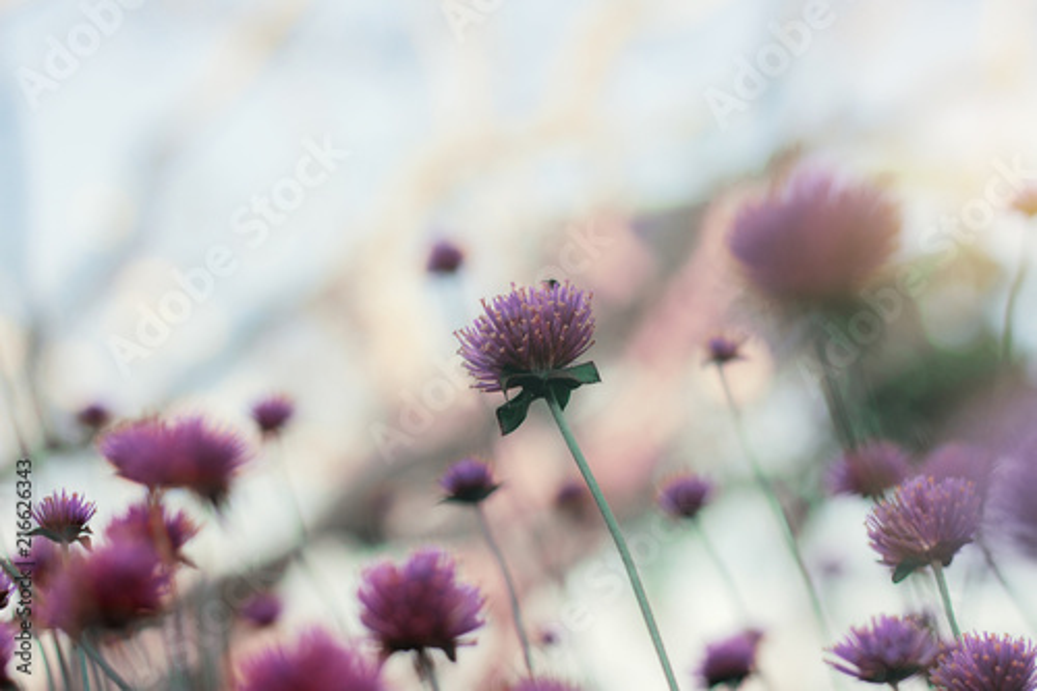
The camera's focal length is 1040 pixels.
[INFO] the pair of leaves under flower near (542, 391) len: 1.6cm
